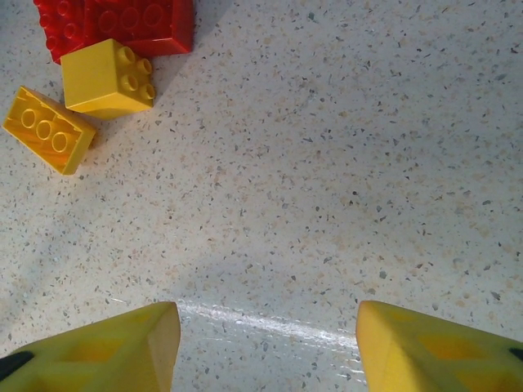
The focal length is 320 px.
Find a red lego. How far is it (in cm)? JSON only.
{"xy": [155, 28], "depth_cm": 17.9}
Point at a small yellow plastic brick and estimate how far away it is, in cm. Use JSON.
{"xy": [51, 131], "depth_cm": 20.2}
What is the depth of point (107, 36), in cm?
19.0
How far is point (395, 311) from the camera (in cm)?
8.1
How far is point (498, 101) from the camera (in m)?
0.148
